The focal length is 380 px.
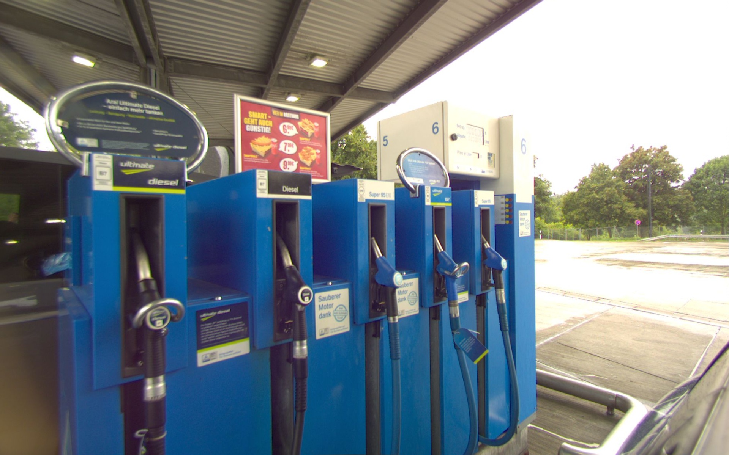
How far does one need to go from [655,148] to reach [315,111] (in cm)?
6677

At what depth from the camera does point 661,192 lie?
48.6 m

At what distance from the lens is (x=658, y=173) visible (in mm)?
47911

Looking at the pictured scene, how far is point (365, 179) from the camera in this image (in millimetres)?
1627

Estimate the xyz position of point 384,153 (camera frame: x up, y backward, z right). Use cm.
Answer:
(40, -227, 15)

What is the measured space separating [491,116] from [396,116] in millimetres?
571

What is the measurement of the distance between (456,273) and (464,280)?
1.35 m

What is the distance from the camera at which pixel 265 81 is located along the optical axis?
1.46 meters

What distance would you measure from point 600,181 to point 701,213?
41.8 ft

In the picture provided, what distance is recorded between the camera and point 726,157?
49.4 metres

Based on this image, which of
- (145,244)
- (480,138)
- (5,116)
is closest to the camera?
(145,244)

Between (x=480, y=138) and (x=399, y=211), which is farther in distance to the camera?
(x=480, y=138)

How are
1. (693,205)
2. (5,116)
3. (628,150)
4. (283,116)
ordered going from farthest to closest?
(5,116) → (628,150) → (693,205) → (283,116)

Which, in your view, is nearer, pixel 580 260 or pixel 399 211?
pixel 399 211

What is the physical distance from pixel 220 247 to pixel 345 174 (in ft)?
3.85

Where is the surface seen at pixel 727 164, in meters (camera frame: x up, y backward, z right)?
(7.11, -47.60, 46.51)

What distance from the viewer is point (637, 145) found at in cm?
5266

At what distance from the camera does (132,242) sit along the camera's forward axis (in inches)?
55.4

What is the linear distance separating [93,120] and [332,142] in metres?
15.3

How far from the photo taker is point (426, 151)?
1.86 m

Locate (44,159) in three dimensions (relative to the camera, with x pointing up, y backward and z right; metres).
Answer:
(0.31, -1.92, -1.61)

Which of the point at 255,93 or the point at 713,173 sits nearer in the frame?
the point at 255,93

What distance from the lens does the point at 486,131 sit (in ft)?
7.21
